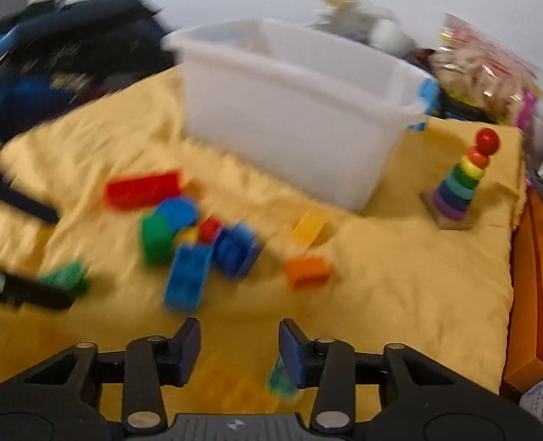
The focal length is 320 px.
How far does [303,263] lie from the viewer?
0.243 m

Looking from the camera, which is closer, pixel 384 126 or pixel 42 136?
pixel 384 126

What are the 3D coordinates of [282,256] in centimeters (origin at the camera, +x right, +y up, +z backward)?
(0.9, -2.9, -26.1)

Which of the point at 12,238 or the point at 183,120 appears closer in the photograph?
the point at 12,238

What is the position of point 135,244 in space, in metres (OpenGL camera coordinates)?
(-0.111, -0.018, -0.247)

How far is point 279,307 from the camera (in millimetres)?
226

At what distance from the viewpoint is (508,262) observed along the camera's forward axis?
30.8cm

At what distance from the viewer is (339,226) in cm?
29.8

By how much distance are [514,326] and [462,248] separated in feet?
0.349

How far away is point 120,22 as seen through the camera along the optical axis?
1.815ft

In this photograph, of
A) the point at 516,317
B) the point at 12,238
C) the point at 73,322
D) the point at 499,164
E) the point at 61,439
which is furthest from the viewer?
the point at 499,164

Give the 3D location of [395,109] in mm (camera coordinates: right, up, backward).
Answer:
(94, 85, -220)

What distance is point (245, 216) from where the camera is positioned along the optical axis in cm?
28.9

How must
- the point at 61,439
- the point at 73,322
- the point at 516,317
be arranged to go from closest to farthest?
the point at 61,439 < the point at 73,322 < the point at 516,317

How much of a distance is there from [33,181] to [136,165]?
0.117 metres

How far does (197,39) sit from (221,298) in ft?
0.939

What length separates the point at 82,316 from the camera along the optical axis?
189 mm

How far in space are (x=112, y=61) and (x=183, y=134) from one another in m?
0.812

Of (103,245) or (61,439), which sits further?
(103,245)

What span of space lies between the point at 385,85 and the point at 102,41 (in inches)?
37.90

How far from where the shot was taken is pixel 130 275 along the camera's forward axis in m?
0.224

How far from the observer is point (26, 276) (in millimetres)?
121

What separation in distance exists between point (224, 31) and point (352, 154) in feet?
0.770
